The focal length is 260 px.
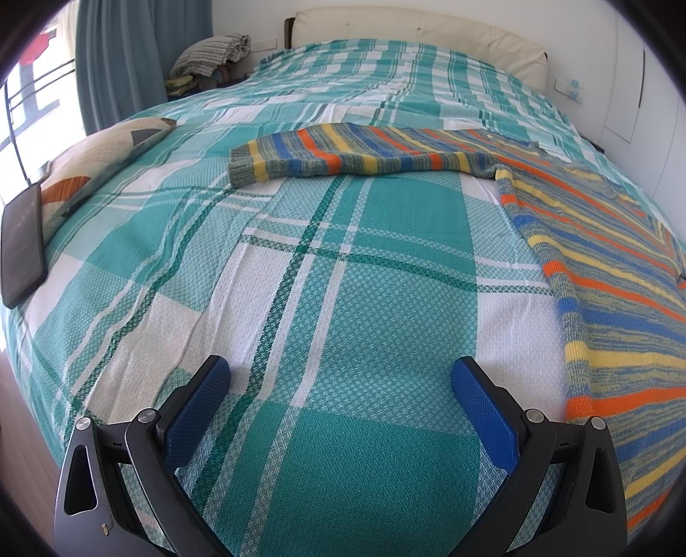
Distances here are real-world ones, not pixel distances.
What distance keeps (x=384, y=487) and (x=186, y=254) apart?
149 mm

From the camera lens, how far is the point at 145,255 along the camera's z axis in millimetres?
138

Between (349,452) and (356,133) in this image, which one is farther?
(356,133)

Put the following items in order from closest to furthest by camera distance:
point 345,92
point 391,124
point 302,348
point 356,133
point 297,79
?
point 302,348 → point 356,133 → point 391,124 → point 345,92 → point 297,79

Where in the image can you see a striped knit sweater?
(618, 300)

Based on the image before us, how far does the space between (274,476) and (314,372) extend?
0.136ft

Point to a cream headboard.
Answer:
(411,34)

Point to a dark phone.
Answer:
(21,239)

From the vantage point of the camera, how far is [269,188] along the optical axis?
0.592 ft

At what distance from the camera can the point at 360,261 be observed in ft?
0.428

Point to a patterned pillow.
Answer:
(99, 158)

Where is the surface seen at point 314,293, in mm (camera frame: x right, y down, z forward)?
(-10, 4, 117)

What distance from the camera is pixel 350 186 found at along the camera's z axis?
180 millimetres

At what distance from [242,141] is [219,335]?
0.247 metres

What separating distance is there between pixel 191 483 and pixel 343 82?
977 mm

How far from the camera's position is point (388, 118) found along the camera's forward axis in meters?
0.300

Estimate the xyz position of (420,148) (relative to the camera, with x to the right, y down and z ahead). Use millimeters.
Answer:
(80, -132, 227)

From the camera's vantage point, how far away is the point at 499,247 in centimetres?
14.1

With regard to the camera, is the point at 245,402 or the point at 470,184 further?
the point at 470,184

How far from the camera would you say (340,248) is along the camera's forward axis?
5.37 inches

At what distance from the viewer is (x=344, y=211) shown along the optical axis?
15.9 centimetres
